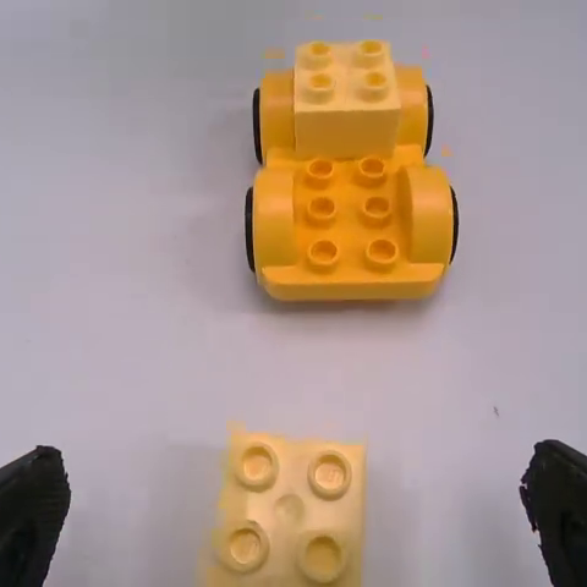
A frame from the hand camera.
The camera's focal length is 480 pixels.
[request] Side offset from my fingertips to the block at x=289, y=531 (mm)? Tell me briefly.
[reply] Close to 2 mm left.
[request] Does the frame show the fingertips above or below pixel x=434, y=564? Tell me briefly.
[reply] In the frame, the fingertips are above pixel x=434, y=564.
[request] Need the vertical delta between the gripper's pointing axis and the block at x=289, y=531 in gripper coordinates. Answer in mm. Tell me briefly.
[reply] I'd say 15 mm down.
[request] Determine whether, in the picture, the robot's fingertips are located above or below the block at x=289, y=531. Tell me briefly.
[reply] In the picture, the robot's fingertips are above the block at x=289, y=531.
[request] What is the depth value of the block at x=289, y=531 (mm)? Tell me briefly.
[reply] It's roughly 99 mm from the lens.
